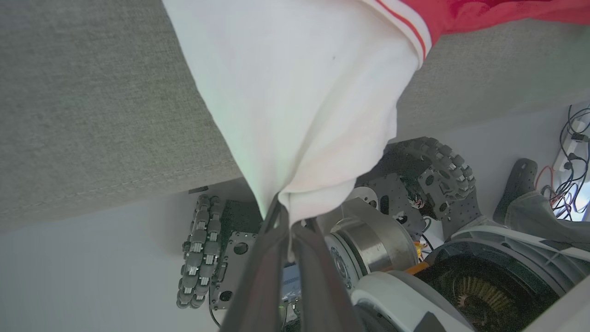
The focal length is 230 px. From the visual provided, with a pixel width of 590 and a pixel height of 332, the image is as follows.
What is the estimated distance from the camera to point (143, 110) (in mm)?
131

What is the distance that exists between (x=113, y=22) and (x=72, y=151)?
0.263ft

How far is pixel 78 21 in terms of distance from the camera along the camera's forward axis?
0.341 feet

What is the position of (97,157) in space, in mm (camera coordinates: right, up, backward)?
(-120, 0, -136)

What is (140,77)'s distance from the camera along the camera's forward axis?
0.123 metres

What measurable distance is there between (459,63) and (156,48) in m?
0.220

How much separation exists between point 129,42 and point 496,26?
256 mm

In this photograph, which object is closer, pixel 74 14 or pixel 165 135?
pixel 74 14

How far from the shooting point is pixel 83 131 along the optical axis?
12.7cm

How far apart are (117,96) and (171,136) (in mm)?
35

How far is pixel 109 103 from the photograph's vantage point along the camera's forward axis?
0.124 m

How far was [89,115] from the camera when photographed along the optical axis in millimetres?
124

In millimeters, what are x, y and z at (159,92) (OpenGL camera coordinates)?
(-76, 38, -129)

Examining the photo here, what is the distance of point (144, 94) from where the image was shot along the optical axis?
5.02 inches

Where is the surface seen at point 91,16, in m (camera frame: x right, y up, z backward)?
(-0.098, 0.070, -0.105)

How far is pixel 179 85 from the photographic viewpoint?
130mm

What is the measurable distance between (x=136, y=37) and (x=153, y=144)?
2.44 inches

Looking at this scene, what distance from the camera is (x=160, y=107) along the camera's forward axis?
0.133 meters

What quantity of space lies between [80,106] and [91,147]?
26 millimetres
